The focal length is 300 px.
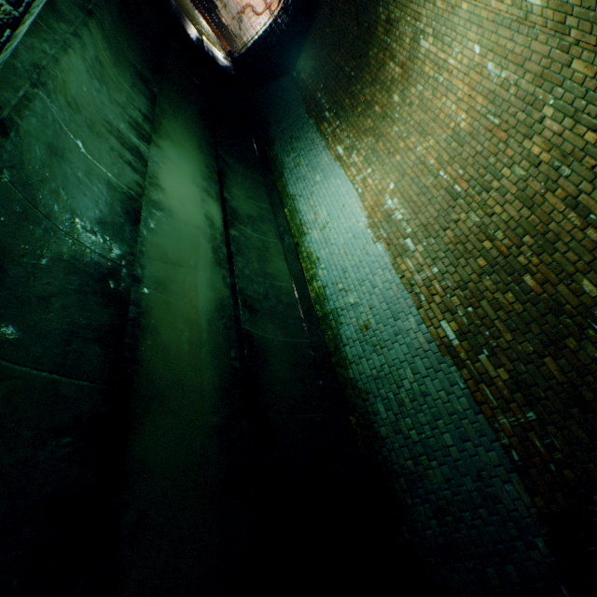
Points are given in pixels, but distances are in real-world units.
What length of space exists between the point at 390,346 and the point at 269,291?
7.54 ft

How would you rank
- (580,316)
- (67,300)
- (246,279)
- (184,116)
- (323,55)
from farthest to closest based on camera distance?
(323,55)
(184,116)
(246,279)
(580,316)
(67,300)

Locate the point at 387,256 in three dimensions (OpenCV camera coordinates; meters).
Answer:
(1.54, -0.73, 5.16)

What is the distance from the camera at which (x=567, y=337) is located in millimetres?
3260

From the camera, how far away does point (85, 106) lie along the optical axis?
352cm

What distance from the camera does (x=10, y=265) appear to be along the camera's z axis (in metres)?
2.02

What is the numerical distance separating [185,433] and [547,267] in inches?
172

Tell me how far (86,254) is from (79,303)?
0.54m

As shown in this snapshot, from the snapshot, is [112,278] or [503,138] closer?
[112,278]

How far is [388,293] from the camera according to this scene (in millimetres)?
4875

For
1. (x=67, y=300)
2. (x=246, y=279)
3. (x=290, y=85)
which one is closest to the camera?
(x=67, y=300)

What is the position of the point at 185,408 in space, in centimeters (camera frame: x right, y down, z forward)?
(-113, 109, 297)

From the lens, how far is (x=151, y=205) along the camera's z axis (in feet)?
13.6

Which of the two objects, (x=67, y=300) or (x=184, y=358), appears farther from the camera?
(x=184, y=358)

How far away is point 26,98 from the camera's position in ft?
8.50

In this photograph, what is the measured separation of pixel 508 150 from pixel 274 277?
159 inches

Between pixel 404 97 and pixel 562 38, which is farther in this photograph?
pixel 404 97

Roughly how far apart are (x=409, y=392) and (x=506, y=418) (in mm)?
1094

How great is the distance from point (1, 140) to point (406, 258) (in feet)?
15.9

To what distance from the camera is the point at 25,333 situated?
1.98 m

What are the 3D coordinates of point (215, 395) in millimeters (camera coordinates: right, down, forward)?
(-941, 1111, 3402)

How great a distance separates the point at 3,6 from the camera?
4.54 feet

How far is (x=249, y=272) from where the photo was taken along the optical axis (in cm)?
533
